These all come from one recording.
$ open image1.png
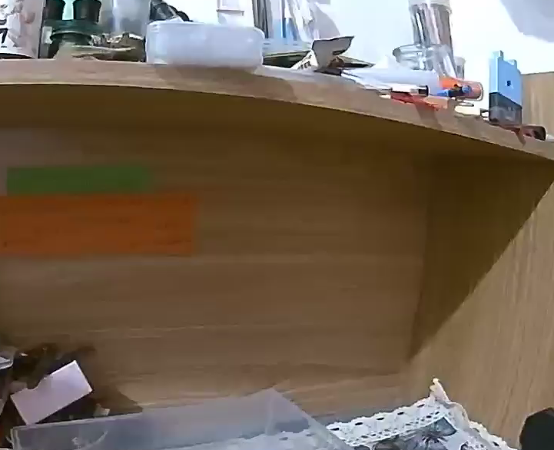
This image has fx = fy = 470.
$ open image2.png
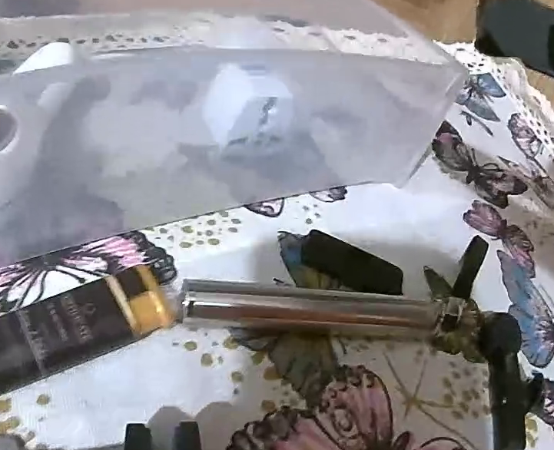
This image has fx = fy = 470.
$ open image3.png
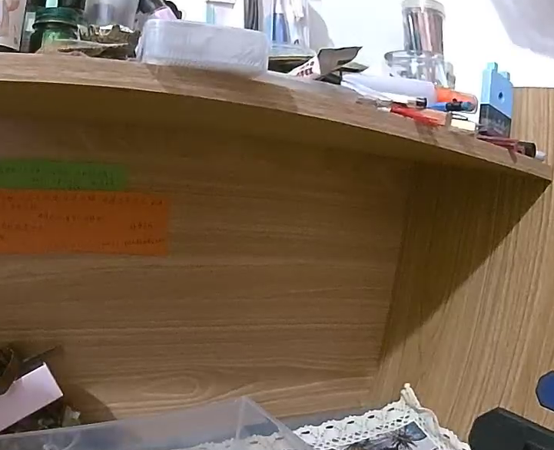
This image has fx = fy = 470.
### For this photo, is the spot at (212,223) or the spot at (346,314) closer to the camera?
spot at (212,223)

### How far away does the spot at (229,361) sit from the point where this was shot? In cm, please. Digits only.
52.8

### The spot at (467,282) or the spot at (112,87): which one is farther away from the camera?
spot at (467,282)

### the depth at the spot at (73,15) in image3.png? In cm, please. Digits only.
26.0

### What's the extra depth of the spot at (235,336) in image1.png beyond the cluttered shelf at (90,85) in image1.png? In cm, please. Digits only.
28.7

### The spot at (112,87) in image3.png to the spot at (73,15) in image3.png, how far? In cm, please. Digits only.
8.8

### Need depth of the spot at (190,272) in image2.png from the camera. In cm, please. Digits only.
16.4

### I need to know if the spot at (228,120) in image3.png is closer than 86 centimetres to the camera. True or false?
true

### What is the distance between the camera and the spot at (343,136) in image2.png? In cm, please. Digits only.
19.9

